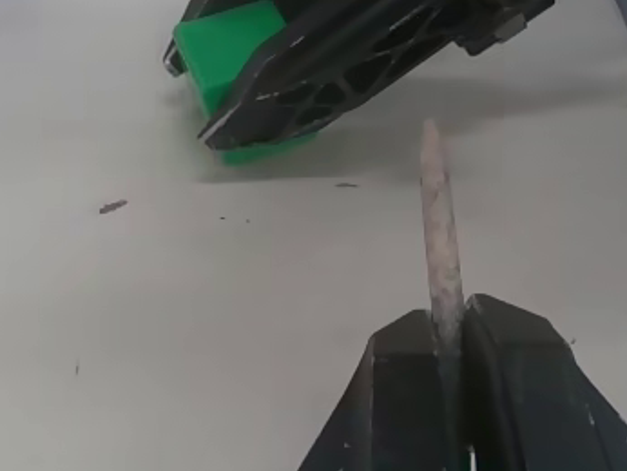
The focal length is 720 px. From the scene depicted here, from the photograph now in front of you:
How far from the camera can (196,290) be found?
17.5cm

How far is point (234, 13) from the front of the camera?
7.39 inches

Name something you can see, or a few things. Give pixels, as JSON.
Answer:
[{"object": "lace", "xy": [435, 227]}]

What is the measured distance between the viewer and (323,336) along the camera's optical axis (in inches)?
6.60

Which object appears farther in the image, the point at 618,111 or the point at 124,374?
the point at 618,111

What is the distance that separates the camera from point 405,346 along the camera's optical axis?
81mm

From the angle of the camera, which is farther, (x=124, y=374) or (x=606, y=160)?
(x=606, y=160)

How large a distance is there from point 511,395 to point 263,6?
0.479ft

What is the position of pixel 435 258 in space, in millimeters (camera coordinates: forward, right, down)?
(101, 17, 3)

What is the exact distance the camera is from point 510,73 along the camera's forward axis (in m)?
0.221

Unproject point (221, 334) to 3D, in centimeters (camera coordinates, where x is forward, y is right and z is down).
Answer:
(16.8, -2.1, 2.3)

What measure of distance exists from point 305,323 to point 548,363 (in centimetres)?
10.0

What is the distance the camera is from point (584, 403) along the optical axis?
6.8cm

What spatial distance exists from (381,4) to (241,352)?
0.084 metres

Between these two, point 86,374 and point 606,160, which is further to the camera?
point 606,160

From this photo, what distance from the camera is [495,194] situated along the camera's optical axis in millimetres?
193

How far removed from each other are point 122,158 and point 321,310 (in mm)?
72

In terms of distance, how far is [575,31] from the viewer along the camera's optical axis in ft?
0.768
